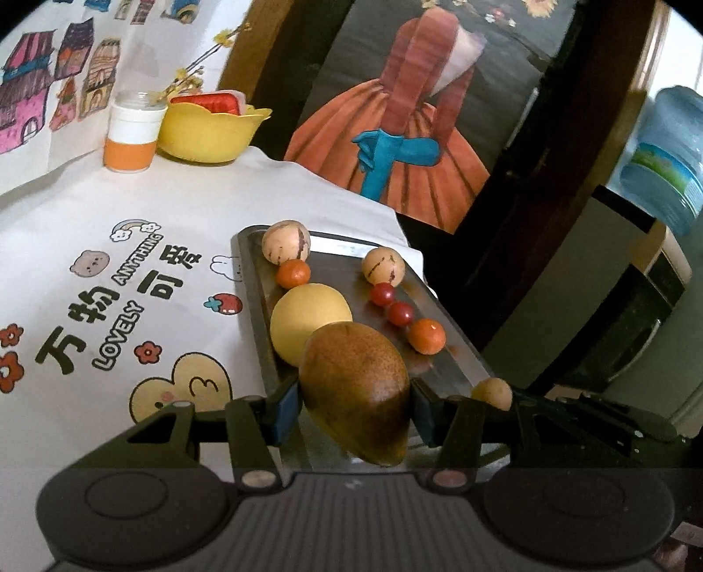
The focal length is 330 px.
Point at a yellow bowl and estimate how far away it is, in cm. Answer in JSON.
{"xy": [193, 133], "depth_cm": 38.3}
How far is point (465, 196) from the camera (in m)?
0.953
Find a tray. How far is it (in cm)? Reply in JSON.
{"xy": [457, 368], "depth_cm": 28.8}
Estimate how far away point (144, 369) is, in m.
0.164
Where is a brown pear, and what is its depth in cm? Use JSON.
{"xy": [355, 384], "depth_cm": 12.8}
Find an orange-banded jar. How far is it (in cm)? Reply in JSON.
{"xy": [135, 116], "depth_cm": 28.8}
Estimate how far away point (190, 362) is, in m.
0.185
